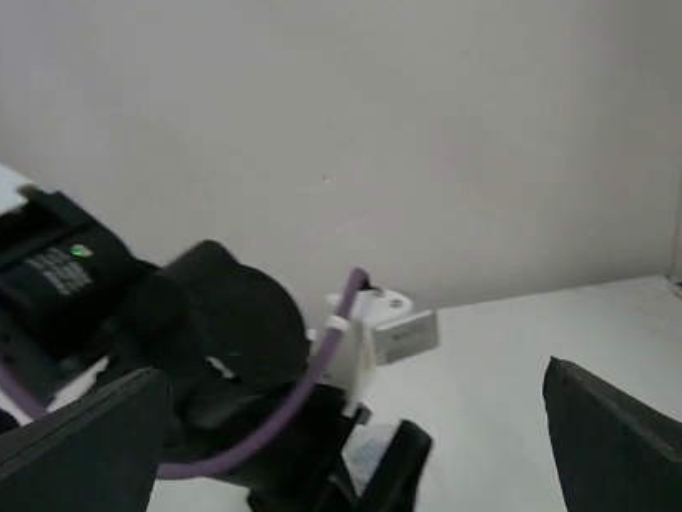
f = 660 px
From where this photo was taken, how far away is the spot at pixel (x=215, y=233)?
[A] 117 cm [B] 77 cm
[B]
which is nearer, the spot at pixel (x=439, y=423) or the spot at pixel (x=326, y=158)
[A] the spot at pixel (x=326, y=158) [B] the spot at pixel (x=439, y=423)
[B]
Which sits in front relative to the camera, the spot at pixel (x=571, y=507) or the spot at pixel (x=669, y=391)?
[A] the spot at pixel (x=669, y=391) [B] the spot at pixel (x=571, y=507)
[B]
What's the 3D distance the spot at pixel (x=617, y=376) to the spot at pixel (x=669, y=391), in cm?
5 cm
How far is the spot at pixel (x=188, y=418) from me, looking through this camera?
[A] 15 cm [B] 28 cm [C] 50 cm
[B]
